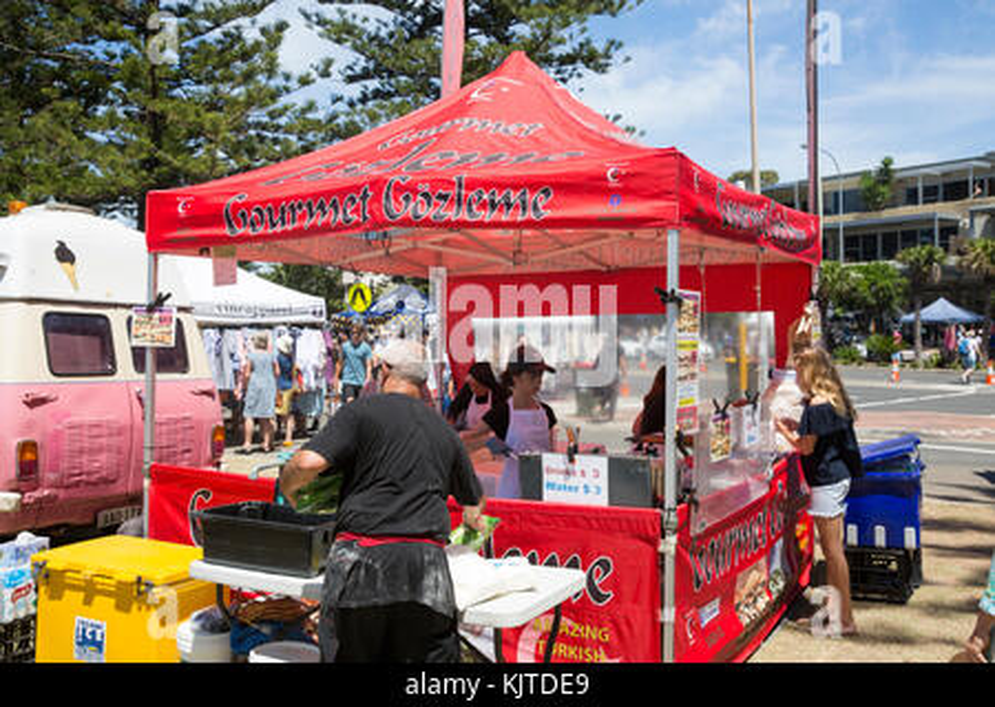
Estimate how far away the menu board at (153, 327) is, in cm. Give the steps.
Edge pixels: (129, 327), (176, 327)
True size: about 29.2 cm
Size in the image = 176 - 129 = 47 px
Focal length: about 820 px
Distance = focal length * true size / size in the image = 820 * 29.2 / 47 = 509.4 cm
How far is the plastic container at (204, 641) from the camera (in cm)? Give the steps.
Edge pixels: (176, 641), (230, 641)
True size: about 23.8 cm
Size in the image = 230 - 176 = 54 px
Distance = focal length * true size / size in the image = 820 * 23.8 / 54 = 361.4 cm
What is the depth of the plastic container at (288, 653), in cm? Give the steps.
Edge pixels: (250, 651), (319, 652)
True size: about 28.8 cm
Size in the image = sqrt((319 - 250)^2 + (652 - 651)^2) = 69 px
Distance = focal length * true size / size in the image = 820 * 28.8 / 69 = 342.3 cm
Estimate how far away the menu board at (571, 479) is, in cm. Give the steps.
Edge pixels: (541, 479), (608, 479)
True size: about 33.6 cm
Size in the image = 608 - 541 = 67 px
Distance = focal length * true size / size in the image = 820 * 33.6 / 67 = 411.2 cm
